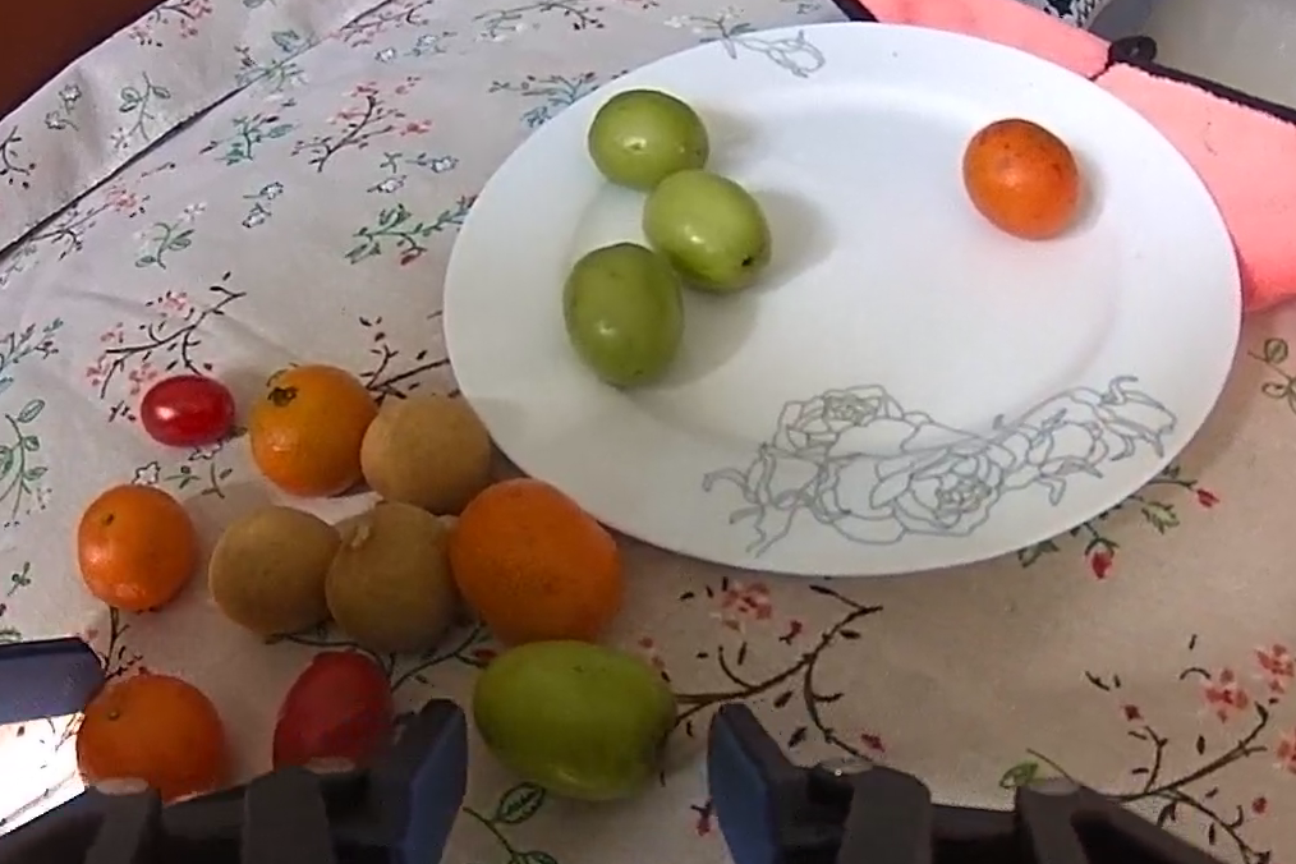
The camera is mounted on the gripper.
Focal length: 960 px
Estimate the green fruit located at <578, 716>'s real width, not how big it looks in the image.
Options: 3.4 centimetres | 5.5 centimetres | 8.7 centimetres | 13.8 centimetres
3.4 centimetres
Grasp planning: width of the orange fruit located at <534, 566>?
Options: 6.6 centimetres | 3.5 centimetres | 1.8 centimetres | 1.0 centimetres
3.5 centimetres
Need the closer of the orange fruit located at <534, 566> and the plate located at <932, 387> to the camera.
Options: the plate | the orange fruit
the orange fruit
